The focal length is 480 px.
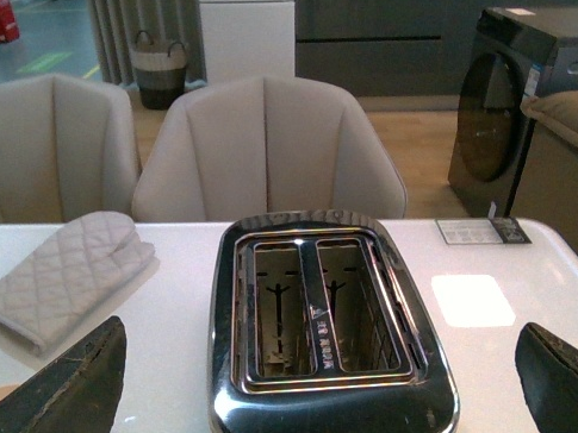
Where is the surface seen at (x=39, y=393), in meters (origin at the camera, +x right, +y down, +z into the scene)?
(-0.039, 0.028, 0.073)

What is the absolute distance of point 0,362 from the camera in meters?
0.539

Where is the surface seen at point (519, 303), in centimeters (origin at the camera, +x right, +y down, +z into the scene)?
(30.9, 11.8, 63.5)

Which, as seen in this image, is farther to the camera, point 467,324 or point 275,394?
point 467,324

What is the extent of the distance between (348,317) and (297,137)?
0.564 metres

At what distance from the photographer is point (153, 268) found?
27.36 inches

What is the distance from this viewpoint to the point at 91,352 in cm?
8.4

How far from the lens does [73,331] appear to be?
572 mm

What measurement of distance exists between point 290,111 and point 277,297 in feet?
1.898

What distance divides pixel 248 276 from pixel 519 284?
0.461 meters

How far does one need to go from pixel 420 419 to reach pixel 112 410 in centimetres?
22.4

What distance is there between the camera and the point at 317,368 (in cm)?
30.1

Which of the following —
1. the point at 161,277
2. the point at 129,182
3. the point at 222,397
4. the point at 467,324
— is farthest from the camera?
the point at 129,182

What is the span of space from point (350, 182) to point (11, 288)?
0.594 meters

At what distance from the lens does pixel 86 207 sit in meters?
0.980

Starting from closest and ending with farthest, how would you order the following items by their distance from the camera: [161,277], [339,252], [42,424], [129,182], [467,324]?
[42,424], [339,252], [467,324], [161,277], [129,182]

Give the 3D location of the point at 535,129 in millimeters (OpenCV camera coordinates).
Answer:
(879, -311, 1704)

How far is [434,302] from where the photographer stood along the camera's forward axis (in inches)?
24.97

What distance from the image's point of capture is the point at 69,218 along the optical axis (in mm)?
1015

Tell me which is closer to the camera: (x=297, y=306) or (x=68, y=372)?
(x=68, y=372)

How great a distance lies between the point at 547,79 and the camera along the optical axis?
1657 mm

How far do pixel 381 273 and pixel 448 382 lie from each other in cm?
11.6

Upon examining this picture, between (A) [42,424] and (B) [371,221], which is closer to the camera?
(A) [42,424]
